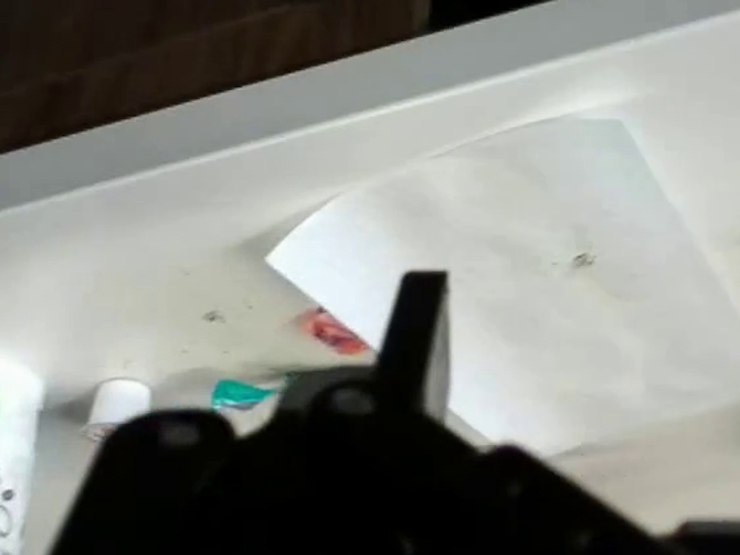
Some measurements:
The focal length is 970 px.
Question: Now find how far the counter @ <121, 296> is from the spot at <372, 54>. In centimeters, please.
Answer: 18.1 centimeters

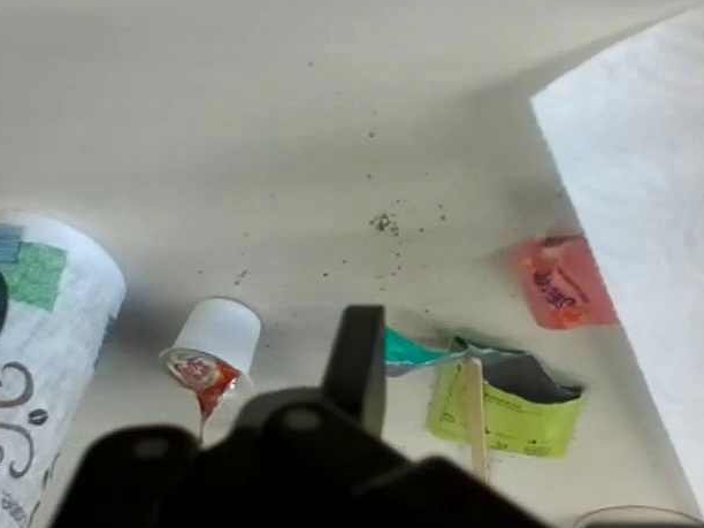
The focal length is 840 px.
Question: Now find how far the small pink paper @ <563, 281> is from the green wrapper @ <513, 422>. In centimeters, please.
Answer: 8.4 centimeters

